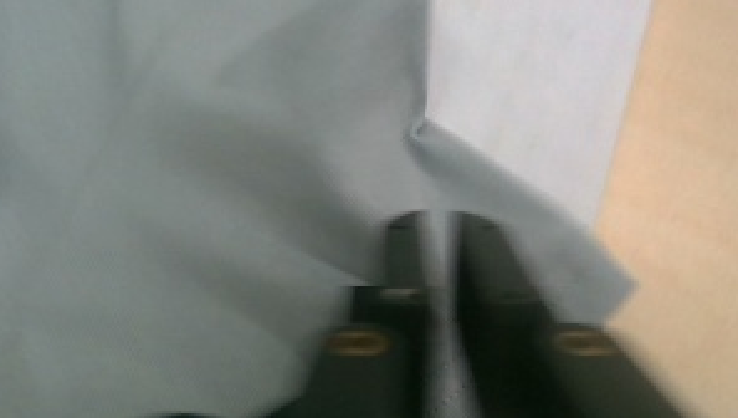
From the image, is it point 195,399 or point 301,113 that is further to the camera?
point 301,113

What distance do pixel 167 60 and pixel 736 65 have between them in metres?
0.202

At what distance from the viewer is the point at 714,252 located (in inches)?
6.41

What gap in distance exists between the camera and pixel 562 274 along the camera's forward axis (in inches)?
5.65

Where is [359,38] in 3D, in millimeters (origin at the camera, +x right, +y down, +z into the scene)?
(-3, -52, 168)

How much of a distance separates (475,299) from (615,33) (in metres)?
0.143

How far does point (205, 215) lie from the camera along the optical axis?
0.128 meters

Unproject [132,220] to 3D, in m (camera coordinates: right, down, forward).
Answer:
(-0.054, 0.003, 0.126)

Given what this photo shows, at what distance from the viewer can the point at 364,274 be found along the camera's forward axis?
126 mm

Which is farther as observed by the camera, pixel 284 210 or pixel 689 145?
pixel 689 145

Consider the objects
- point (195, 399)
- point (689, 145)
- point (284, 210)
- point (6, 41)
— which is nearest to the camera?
point (195, 399)

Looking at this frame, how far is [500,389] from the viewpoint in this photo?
0.079 metres

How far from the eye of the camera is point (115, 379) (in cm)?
10.3

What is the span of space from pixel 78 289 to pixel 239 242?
34 mm

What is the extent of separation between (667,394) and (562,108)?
122 millimetres

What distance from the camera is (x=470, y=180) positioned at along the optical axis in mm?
147

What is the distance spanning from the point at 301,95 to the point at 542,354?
10.8cm

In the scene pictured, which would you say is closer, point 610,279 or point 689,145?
point 610,279

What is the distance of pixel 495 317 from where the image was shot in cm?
7.7

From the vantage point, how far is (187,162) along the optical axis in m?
0.136

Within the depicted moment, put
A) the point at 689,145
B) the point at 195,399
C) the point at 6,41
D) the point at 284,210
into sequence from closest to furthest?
the point at 195,399 → the point at 284,210 → the point at 6,41 → the point at 689,145

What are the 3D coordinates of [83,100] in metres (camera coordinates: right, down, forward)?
(-0.076, -0.029, 0.147)

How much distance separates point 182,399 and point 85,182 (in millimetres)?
60
